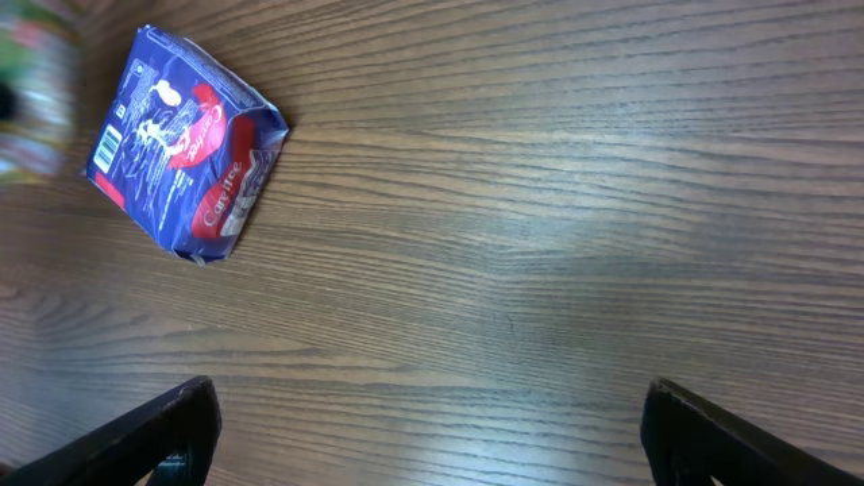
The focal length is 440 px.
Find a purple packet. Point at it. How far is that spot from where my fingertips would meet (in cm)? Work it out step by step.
Where the fingertips would meet: pixel (426, 401), depth ~ 9.5 cm
Purple packet: pixel (193, 132), depth ~ 28.7 cm
Ahead = object depth - fingertip depth = 28.7 - 9.5 = 19.2 cm
Right of the fingertips ~ -15.4 cm
Down from the fingertips ~ -10.6 cm
Total distance = sqrt(ahead**2 + right**2 + down**2) = sqrt(19.2**2 + (-15.4)**2 + (-10.6)**2) = 26.8 cm
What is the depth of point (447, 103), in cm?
29.1
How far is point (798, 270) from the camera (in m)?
0.231
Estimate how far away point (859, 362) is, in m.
0.224
